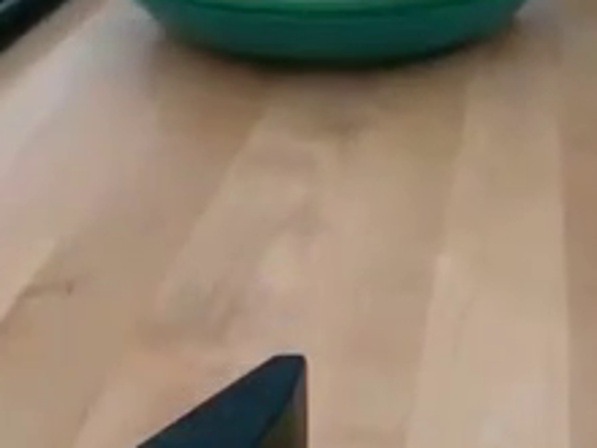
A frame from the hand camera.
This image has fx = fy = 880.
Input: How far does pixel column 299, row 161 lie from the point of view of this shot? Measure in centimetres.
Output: 39.1
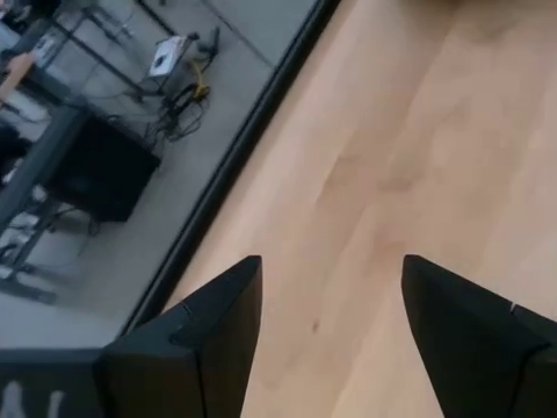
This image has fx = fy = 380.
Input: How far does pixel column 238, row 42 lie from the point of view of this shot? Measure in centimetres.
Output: 293.3
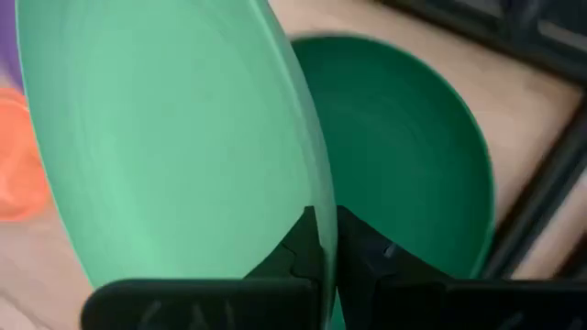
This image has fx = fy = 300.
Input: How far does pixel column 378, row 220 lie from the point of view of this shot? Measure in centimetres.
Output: 26.7
